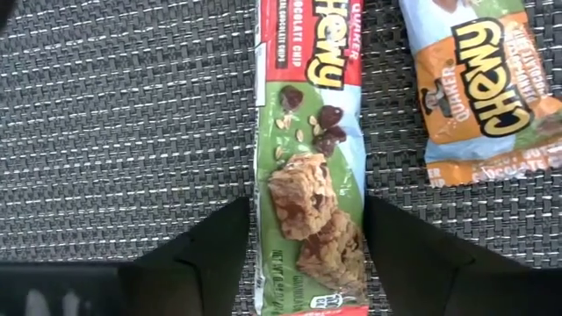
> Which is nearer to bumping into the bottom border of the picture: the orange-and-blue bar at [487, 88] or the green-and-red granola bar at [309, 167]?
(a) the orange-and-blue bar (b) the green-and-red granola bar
b
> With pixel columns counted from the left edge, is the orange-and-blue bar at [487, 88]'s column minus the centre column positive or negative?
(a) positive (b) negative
a
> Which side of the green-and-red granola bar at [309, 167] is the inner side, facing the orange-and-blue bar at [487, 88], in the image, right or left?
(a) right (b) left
a
